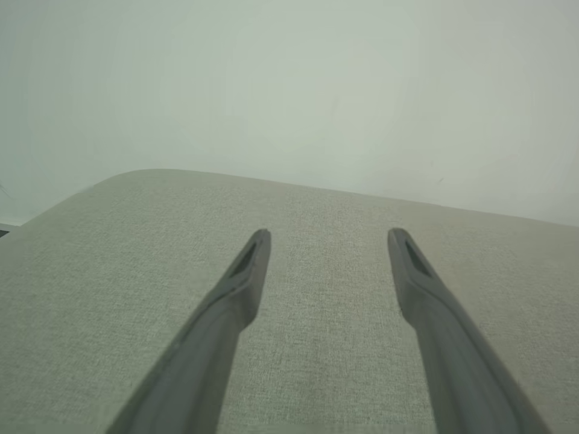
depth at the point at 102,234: 12.8 inches
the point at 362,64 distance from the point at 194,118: 13.7 inches
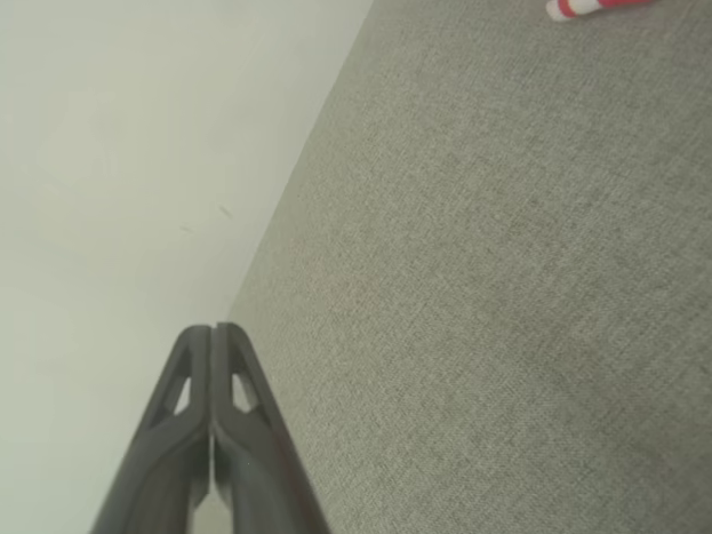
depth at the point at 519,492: 7.2 inches
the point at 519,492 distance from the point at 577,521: 0.8 inches
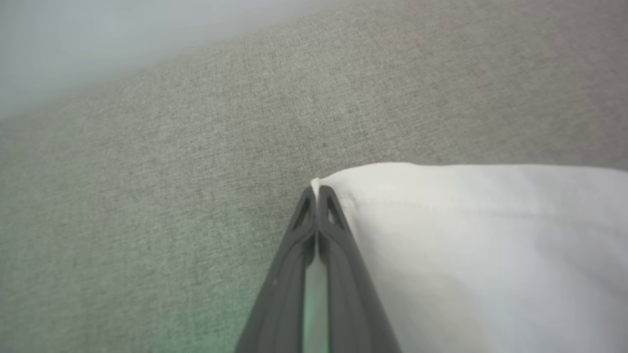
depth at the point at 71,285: 3.9 inches
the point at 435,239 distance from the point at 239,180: 3.4 inches
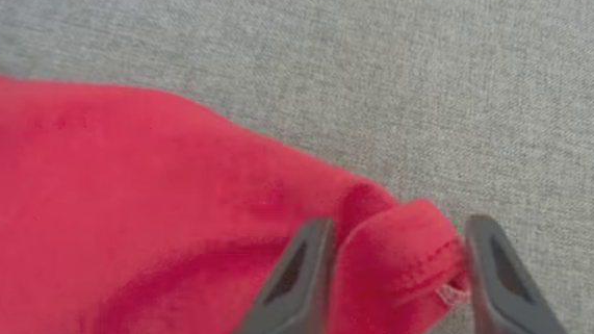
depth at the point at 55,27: 5.5 inches
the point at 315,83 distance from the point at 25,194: 2.7 inches
